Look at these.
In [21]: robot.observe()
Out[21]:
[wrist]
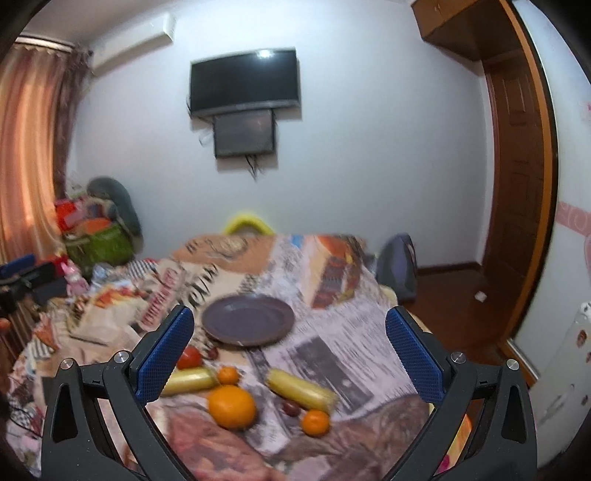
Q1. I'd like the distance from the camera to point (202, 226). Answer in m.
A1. From the look of it, point (202, 226) is 1.57 metres from the camera.

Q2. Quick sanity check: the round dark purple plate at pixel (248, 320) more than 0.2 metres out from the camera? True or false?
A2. True.

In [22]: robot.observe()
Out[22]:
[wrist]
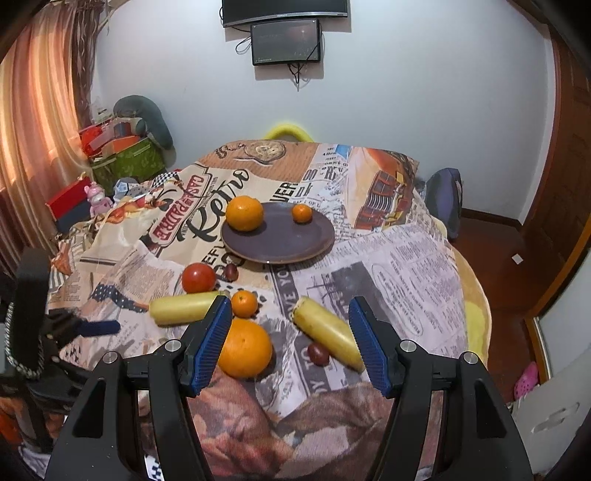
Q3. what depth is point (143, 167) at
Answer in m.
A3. Point (143, 167) sits 1.34 metres from the camera.

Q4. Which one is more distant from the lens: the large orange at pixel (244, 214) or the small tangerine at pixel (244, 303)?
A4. Comparing the small tangerine at pixel (244, 303) and the large orange at pixel (244, 214), the more distant object is the large orange.

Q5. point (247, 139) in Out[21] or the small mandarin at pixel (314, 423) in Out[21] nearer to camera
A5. For point (247, 139) in Out[21] versus the small mandarin at pixel (314, 423) in Out[21], closer to the camera is the small mandarin at pixel (314, 423) in Out[21].

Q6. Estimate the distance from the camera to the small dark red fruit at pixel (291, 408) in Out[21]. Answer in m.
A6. The distance from the camera to the small dark red fruit at pixel (291, 408) in Out[21] is 0.26 metres.

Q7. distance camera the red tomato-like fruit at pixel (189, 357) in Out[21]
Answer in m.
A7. The distance between the lens and the red tomato-like fruit at pixel (189, 357) in Out[21] is 0.31 metres.

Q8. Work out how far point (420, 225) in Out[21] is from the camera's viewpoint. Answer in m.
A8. The distance between the camera and point (420, 225) in Out[21] comes out to 1.57 metres.

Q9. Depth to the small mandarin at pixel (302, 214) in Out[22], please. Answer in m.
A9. The small mandarin at pixel (302, 214) in Out[22] has a depth from the camera of 0.42 metres.

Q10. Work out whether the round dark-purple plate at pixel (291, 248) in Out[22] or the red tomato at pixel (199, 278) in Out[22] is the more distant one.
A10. Measured from the camera, the farther of the round dark-purple plate at pixel (291, 248) in Out[22] and the red tomato at pixel (199, 278) in Out[22] is the round dark-purple plate.

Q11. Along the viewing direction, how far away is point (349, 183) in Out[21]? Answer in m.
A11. The distance between the camera and point (349, 183) in Out[21] comes out to 1.47 metres.

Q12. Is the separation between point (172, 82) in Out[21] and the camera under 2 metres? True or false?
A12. True.

